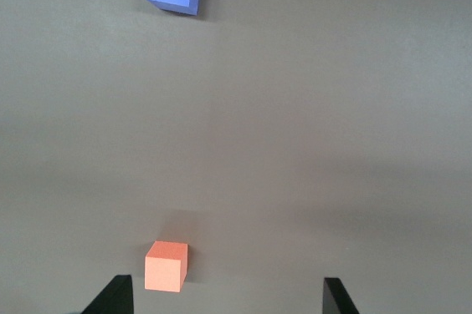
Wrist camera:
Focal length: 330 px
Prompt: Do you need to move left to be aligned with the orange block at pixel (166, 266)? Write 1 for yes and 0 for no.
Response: 1

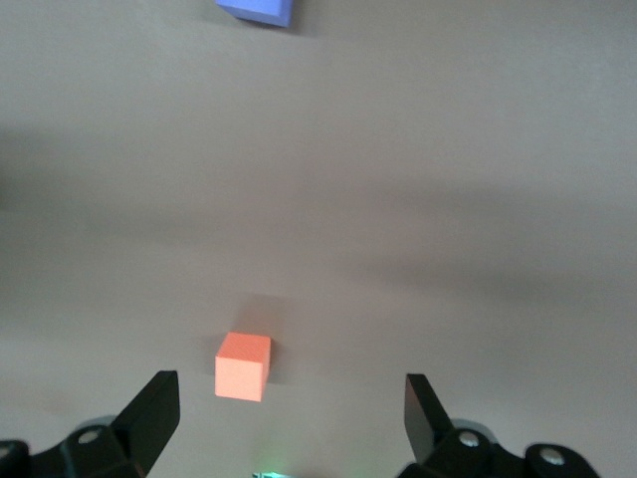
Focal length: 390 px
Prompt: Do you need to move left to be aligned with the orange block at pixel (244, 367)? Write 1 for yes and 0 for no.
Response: 1

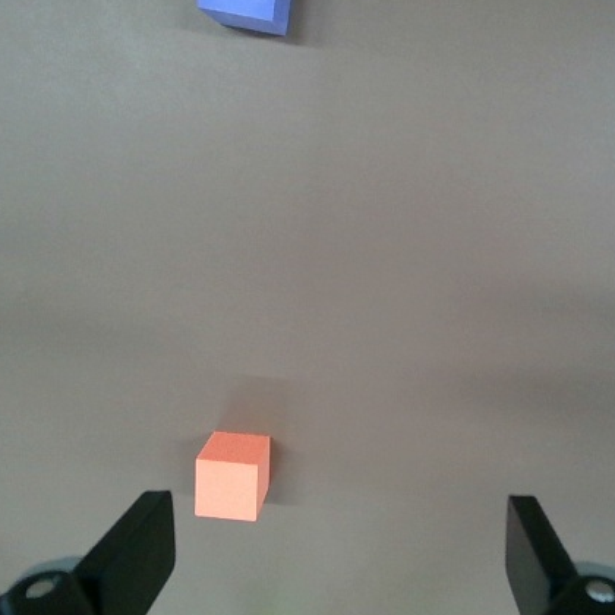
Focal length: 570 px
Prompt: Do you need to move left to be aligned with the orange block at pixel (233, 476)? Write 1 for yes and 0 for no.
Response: 1

